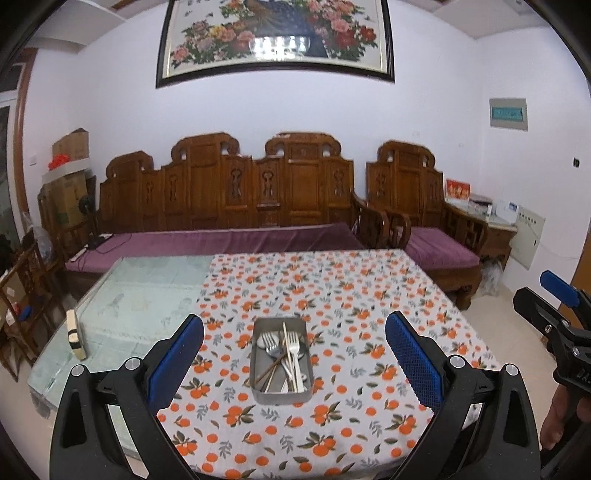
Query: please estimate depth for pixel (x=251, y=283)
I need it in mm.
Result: 750 millimeters.
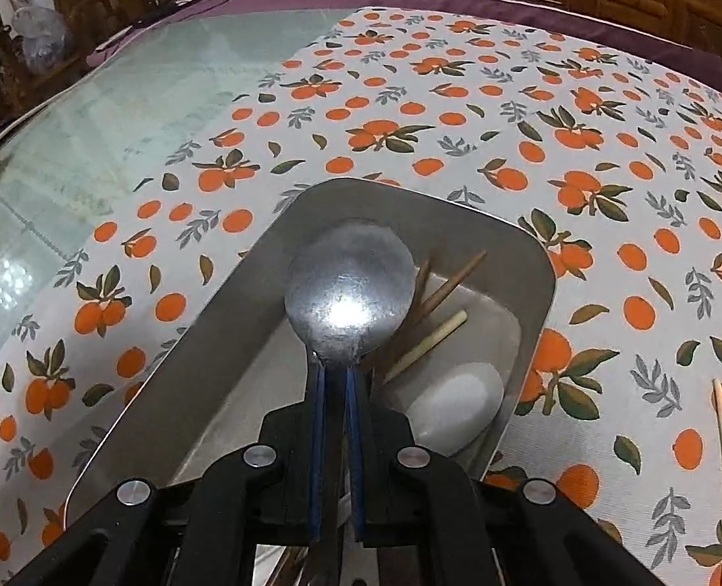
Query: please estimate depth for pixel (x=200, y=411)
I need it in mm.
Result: 171 millimeters.
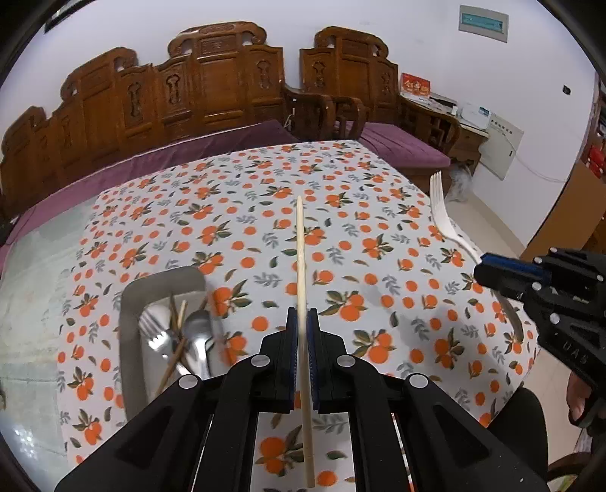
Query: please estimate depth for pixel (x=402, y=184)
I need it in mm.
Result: 537 millimeters.
